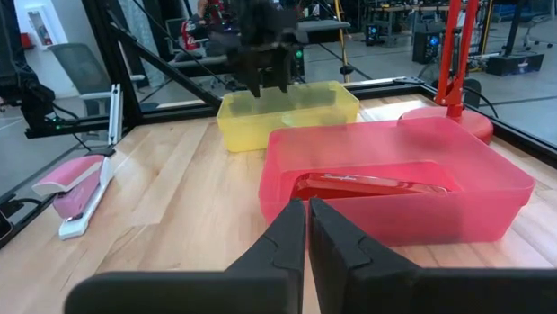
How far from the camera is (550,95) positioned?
291.8 centimetres

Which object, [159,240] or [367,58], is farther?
[367,58]

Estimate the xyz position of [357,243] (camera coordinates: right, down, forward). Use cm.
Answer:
(1.9, 2.1, 6.9)

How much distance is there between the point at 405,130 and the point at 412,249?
193 mm

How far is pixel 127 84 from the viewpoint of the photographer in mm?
697

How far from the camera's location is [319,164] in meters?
0.451

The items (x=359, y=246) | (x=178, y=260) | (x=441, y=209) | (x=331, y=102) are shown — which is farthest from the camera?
(x=331, y=102)

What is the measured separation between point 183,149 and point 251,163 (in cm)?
16.2

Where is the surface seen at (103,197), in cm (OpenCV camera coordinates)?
(-26.8, 6.2, 44.3)

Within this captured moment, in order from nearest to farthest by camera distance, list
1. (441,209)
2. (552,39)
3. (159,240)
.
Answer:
(441,209) → (159,240) → (552,39)

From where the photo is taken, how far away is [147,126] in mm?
727

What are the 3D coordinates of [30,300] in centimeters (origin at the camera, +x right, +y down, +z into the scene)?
(-24.5, 14.2, 28.3)

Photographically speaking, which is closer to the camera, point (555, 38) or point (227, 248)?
point (227, 248)

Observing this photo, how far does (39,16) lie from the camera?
365.9 centimetres

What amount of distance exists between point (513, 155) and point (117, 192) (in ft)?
1.982

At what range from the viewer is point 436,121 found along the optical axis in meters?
0.409

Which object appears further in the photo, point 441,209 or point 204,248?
point 204,248

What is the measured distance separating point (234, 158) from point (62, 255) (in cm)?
27.5

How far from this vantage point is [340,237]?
7.2 cm

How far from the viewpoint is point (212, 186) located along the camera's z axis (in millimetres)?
440

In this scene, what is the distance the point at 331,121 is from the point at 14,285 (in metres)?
0.469

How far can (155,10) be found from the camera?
191.07 inches

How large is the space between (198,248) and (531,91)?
4002mm
